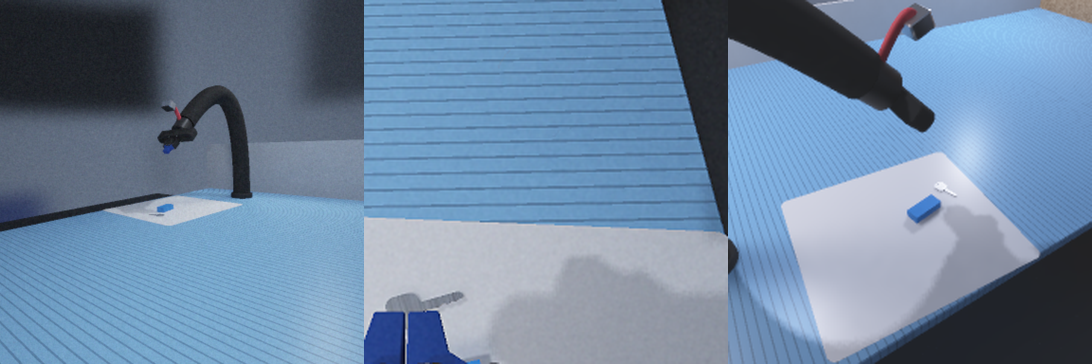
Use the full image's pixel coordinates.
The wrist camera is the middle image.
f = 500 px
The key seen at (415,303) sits 32.8 centimeters from the camera.
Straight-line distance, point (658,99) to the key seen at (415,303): 26.2 centimeters.
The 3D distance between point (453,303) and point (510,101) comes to 17.8 centimeters.
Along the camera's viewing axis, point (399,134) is 39.2 centimeters out.
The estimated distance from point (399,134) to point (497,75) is 10.1 centimeters.
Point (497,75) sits 43.5 centimeters from the camera.
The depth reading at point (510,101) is 42.4 centimeters.
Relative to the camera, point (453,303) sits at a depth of 33.6 centimeters.
